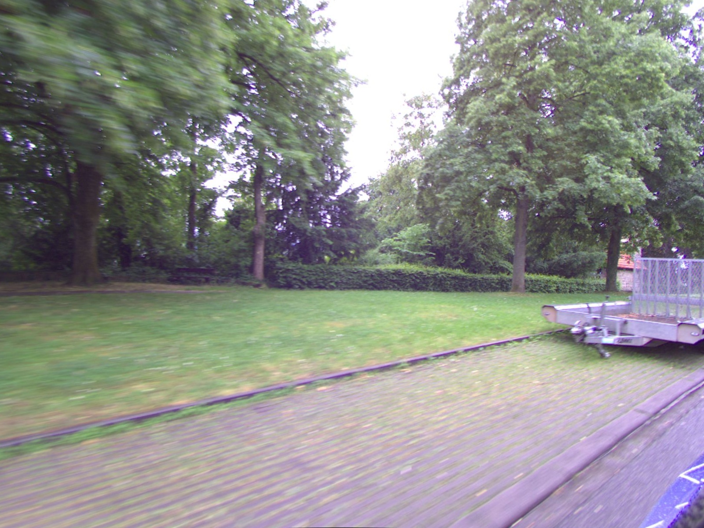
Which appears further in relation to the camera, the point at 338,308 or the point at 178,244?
the point at 178,244

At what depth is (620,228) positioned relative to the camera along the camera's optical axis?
854 inches

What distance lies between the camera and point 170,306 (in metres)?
8.43

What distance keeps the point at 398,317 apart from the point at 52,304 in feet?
20.7

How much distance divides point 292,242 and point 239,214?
21.5 ft

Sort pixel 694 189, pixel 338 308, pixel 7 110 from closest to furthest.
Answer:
pixel 7 110 < pixel 338 308 < pixel 694 189

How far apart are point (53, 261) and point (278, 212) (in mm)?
9757

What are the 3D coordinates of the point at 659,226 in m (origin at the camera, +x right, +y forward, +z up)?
(16.27, 23.44, 1.93)

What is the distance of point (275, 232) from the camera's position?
68.0 feet

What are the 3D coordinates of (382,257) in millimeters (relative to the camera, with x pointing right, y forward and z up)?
(1737, 24842, 374)

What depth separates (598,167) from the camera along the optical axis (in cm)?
1266

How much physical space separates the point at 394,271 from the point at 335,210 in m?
4.78

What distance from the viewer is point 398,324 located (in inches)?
313

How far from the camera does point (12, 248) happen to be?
1999 cm

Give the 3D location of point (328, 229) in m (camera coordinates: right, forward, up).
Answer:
(-1.07, 20.28, 1.54)

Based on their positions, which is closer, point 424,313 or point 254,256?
point 424,313

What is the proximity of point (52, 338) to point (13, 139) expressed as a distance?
16.7 meters

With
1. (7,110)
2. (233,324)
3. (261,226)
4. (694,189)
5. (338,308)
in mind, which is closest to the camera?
(7,110)

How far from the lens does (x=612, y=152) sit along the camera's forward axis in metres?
13.3

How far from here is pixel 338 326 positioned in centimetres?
735

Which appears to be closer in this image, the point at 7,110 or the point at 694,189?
the point at 7,110

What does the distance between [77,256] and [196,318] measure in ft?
31.2

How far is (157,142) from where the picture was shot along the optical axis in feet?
17.5
